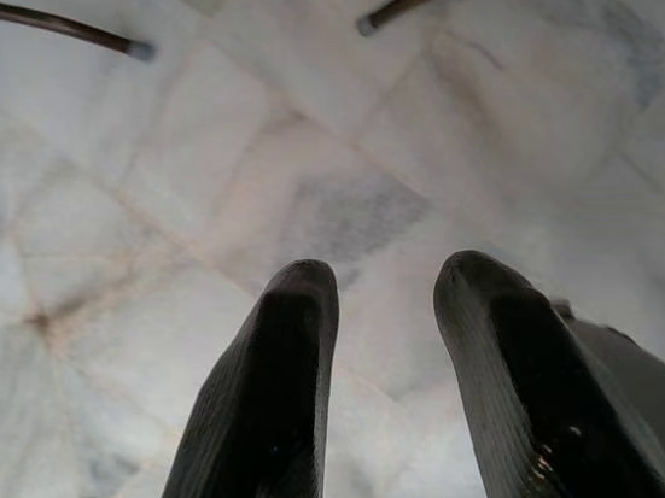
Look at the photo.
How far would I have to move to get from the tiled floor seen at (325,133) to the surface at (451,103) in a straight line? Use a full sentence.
Taking depth into account, the tiled floor seen at (325,133) and the surface at (451,103) are 6.9in apart.
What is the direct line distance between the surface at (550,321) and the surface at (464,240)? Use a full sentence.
In the real scene, the surface at (550,321) and the surface at (464,240) are separated by 23.6in, point to point.
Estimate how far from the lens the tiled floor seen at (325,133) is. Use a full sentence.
As far as I can tell, the tiled floor seen at (325,133) is 26.7in from the camera.
